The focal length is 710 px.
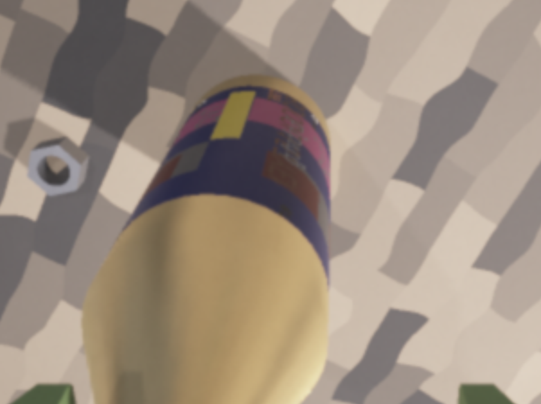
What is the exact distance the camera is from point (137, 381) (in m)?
0.132

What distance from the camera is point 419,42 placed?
25.4cm

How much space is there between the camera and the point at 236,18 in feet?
0.840

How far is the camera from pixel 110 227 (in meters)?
0.298

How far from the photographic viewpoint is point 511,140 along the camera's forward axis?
26.7cm

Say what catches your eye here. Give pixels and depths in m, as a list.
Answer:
- nut [47,175]: 0.284 m
- bottle [202,342]: 0.136 m

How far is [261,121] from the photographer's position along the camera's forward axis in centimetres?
21.9

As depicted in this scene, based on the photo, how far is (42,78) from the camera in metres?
0.272

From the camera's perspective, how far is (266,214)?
167 millimetres
